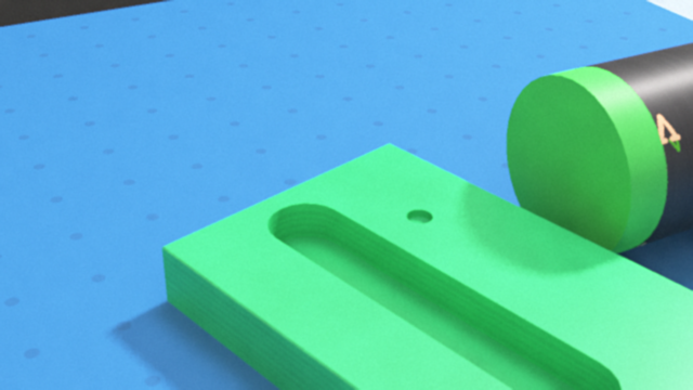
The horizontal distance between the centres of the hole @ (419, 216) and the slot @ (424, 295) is 4.3 cm.
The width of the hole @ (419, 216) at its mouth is 0.9 cm.
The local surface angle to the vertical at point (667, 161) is 26°.
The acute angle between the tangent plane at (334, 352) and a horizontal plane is 0°.
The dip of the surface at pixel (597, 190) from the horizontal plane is 90°.
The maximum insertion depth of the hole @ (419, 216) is 0.3 cm.
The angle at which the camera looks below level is 31°.
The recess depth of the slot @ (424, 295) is 1.4 cm.
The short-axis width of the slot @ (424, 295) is 2.6 cm.
